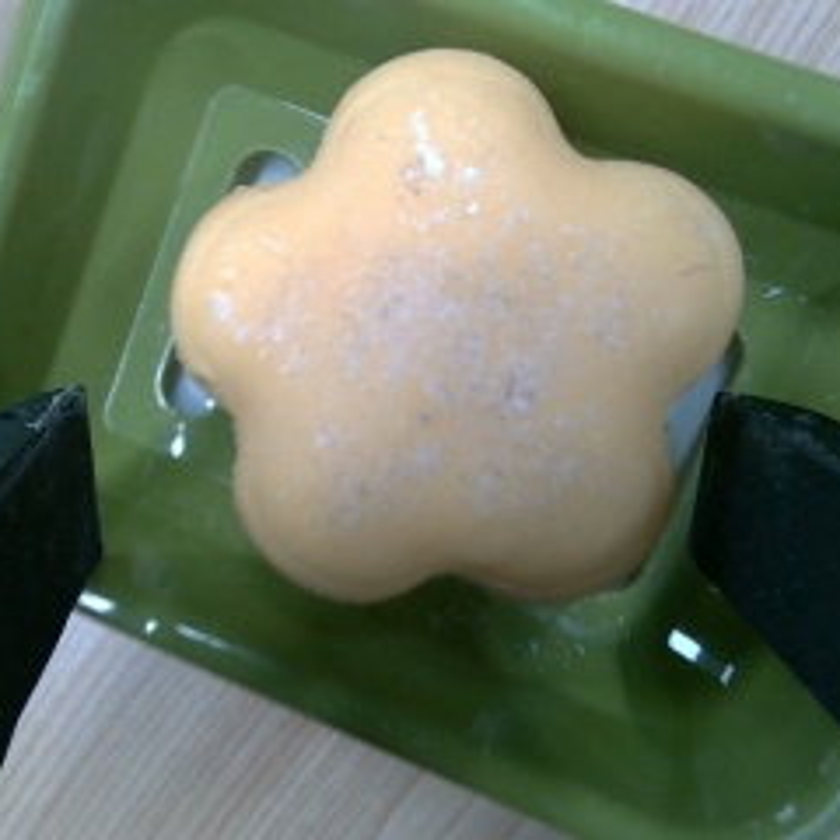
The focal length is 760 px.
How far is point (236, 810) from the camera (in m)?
0.138
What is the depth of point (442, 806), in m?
0.132
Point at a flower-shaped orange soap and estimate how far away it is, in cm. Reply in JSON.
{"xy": [460, 302], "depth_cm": 7.5}
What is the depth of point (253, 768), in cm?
13.7
